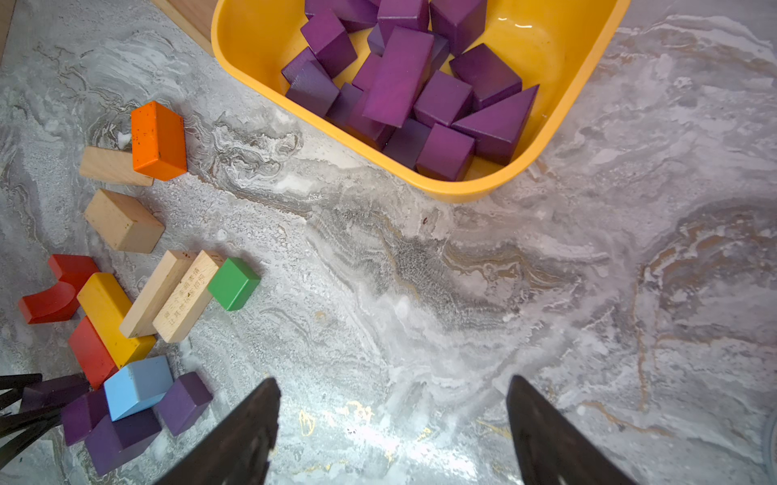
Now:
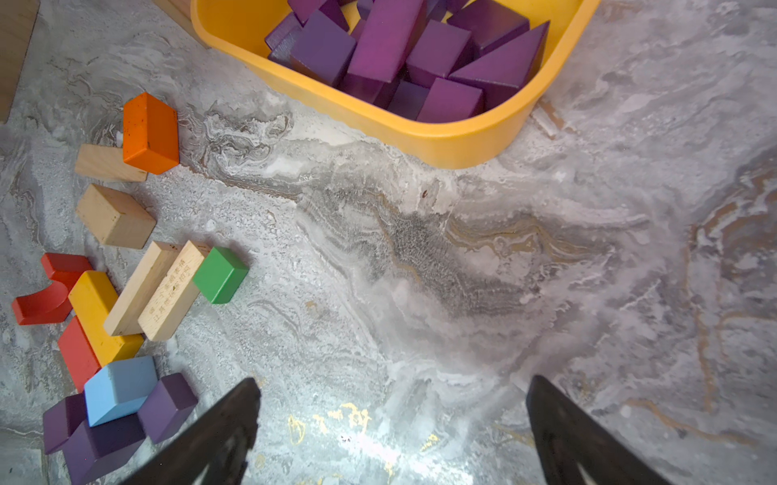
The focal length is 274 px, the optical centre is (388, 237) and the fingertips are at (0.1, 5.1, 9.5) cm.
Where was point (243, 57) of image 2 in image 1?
[259, 90]
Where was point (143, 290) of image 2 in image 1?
[159, 295]
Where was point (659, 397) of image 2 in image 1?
[606, 400]
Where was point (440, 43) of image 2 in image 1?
[445, 95]
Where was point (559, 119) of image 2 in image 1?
[543, 164]
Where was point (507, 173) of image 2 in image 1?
[497, 208]
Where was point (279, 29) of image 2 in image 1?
[295, 61]
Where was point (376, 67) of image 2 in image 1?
[386, 112]
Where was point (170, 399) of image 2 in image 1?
[188, 396]
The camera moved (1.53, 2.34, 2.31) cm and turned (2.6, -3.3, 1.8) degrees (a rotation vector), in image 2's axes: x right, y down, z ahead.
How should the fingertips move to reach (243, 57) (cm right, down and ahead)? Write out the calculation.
In image 1: (259, 90)
Lens distortion: small
Corrected for the turn = (259, 90) rotated by (-2.6, 3.3, -1.8) degrees = (276, 113)
Parallax in y = 113 − 57 = 56 px
Pixels from centre = 113 − 237 = -124 px
Depth = (focal length × move down − pixels from centre × move ahead) ÷ parallax = (274 × 2.34 − (-124) × 2.31) ÷ 56 = (641.16 − (-286.44)) ÷ 56 = 927.6 ÷ 56 = 16.6 cm
Right of the camera ≈ -8.9 cm
Down from the camera ≈ -10.2 cm
From the fingertips = (right, down, depth) − fingertips = (-8.9, -10.2, 16.6) − (0.1, 5.1, 9.5) = (-9.0, -15.3, 7.1) cm
Would closing now pinch that exact spot? no
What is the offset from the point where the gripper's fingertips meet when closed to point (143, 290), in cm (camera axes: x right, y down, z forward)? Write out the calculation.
In image 1: (159, 295)
Lens distortion: small
Corrected for the turn = (159, 295) rotated by (-2.6, 3.3, -1.8) degrees = (184, 312)
Parallax in x = 184 − 143 = 41 px
Pixels from centre = 184 − 388 = -204 px
Depth = (focal length × move right − pixels from centre × move ahead) ÷ parallax = (274 × 1.53 − (-204) × 2.31) ÷ 41 = (419.22 − (-471.24)) ÷ 41 = 890.46 ÷ 41 = 21.7 cm
Right of the camera ≈ -19.5 cm
Down from the camera ≈ 3.9 cm
From the fingertips = (right, down, depth) − fingertips = (-19.5, 3.9, 21.7) − (0.1, 5.1, 9.5) = (-19.6, -1.2, 12.2) cm
Would closing now pinch that exact spot? no
